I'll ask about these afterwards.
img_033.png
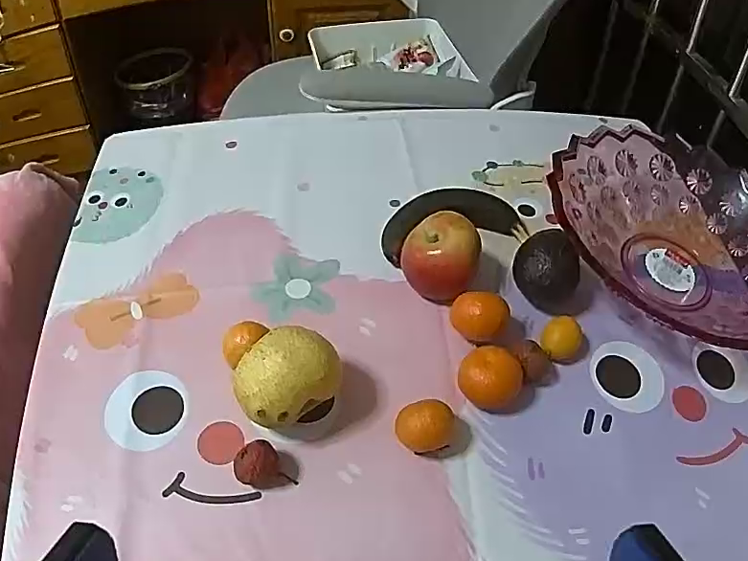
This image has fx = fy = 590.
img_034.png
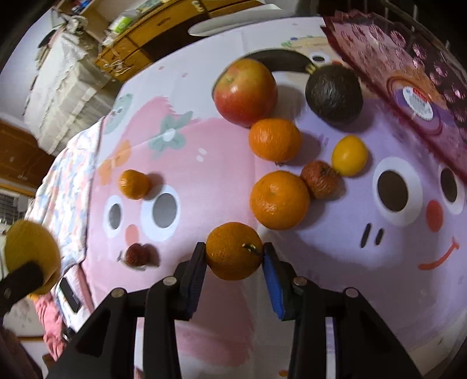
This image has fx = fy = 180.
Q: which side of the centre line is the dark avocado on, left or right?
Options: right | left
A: right
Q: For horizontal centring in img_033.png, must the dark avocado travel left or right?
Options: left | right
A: left
